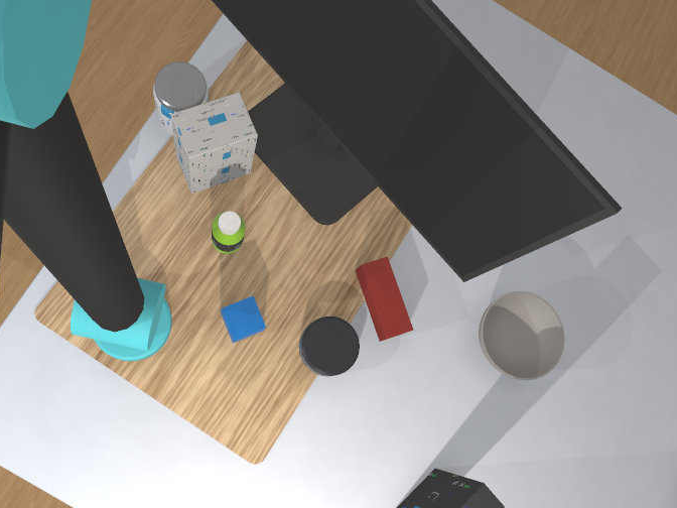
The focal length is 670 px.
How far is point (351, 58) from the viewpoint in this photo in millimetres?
786

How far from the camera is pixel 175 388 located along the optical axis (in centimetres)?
93.9

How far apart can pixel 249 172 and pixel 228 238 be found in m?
0.145

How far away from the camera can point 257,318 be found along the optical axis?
3.064ft

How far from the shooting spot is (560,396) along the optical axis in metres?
1.049

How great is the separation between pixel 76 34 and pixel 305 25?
598 millimetres

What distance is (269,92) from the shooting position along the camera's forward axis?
1060 millimetres

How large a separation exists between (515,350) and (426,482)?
0.245 metres

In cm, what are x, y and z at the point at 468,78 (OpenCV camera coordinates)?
(12.4, -16.7, 64.1)

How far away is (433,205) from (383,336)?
22.0 centimetres

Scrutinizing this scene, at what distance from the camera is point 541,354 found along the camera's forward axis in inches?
40.74

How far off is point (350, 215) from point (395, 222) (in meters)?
0.073

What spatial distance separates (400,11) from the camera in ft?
2.143

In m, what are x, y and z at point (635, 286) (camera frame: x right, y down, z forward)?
(0.485, 0.054, 1.113)

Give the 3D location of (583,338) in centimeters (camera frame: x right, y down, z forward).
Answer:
(38.9, 13.4, 107.7)

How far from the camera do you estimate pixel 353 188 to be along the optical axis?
41.02 inches

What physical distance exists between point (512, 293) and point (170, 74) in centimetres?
58.8

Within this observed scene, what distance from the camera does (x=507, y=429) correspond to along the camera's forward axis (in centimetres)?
102.1
